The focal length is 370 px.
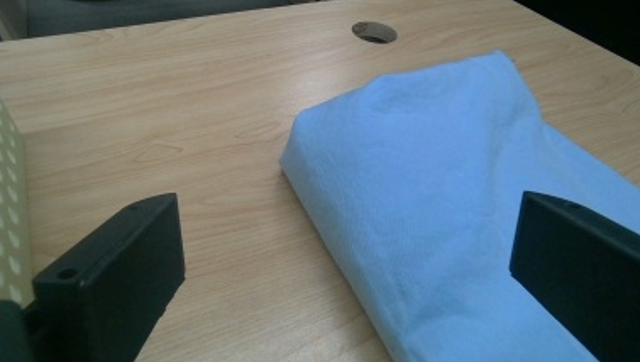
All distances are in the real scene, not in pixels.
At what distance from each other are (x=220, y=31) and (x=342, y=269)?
283 millimetres

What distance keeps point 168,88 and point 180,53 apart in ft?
0.181

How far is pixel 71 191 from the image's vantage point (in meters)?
0.212

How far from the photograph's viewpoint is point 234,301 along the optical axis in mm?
180

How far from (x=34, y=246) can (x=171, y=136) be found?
105 mm

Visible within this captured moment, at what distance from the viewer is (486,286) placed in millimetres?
166

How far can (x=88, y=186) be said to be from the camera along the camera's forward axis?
21.6 cm

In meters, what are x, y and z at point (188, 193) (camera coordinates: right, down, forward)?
(-0.080, 0.008, 0.222)

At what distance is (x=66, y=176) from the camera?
0.219 m

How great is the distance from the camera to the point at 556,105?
34.3 cm

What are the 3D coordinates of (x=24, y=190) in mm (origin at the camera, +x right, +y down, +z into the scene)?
(-168, 5, 202)

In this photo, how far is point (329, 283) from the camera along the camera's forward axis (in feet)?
0.637

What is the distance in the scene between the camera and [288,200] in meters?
0.229

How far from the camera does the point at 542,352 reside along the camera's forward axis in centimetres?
15.1

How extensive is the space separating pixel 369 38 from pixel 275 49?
0.355 feet

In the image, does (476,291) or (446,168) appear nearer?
(476,291)

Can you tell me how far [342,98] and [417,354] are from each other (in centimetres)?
13.6

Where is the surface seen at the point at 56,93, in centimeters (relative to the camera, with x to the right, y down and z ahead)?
(-19.8, -6.6, 27.0)

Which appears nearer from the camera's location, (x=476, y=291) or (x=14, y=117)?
(x=476, y=291)

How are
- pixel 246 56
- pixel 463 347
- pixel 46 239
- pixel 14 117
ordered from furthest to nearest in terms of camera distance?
pixel 246 56 > pixel 14 117 > pixel 46 239 > pixel 463 347

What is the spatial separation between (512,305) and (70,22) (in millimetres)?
1858

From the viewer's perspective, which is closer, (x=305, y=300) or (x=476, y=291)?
(x=476, y=291)

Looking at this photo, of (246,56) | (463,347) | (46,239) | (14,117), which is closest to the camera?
(463,347)
